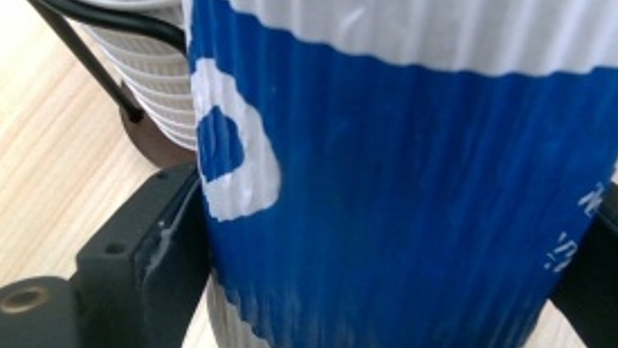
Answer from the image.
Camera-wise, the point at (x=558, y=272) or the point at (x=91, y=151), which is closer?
point at (x=558, y=272)
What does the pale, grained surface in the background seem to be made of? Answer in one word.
Wood
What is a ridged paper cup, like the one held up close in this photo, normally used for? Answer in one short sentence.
It is used for holding drinks.
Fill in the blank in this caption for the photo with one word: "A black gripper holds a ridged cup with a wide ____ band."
Blue
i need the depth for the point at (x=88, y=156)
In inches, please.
10.9
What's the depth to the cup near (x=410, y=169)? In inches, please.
2.1
